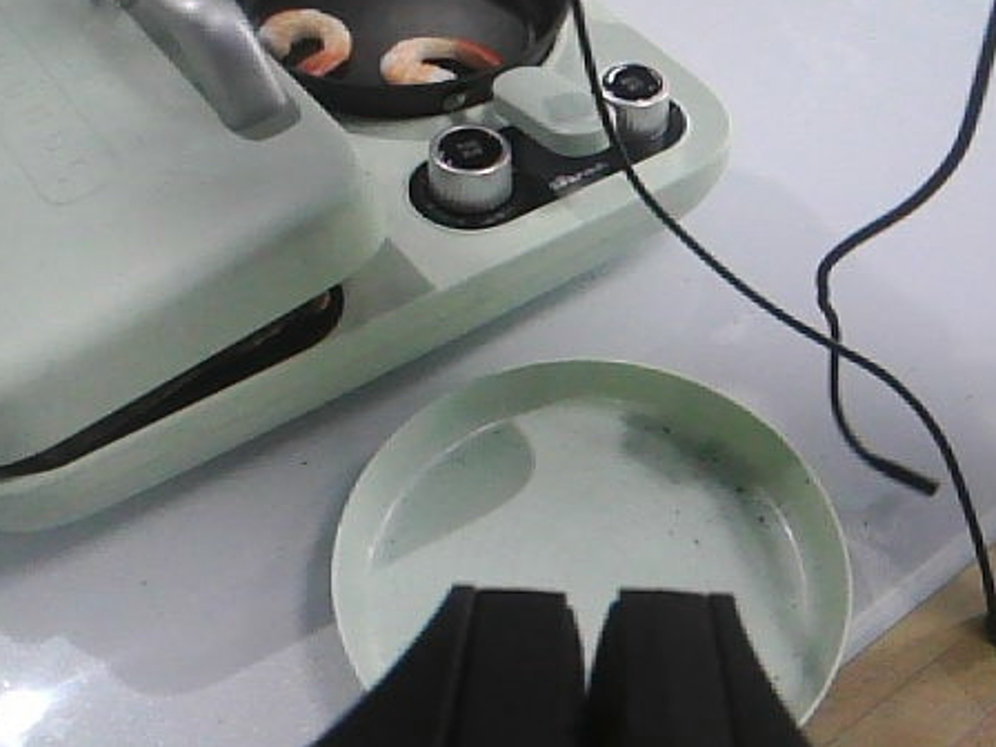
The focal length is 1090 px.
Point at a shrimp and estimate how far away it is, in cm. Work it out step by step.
Position in the image: (287, 25)
Edge pixels: (269, 16), (346, 60)
Span in the image = √((346 − 269)² + (60 − 16)²) = 89 px
True span ≈ 4.3 cm
Distance = focal length × true span ÷ span in the image = 1090 × 4.3 ÷ 89 = 52.7 cm
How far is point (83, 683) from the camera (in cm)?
37.1
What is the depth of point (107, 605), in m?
0.388
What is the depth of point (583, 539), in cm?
41.3
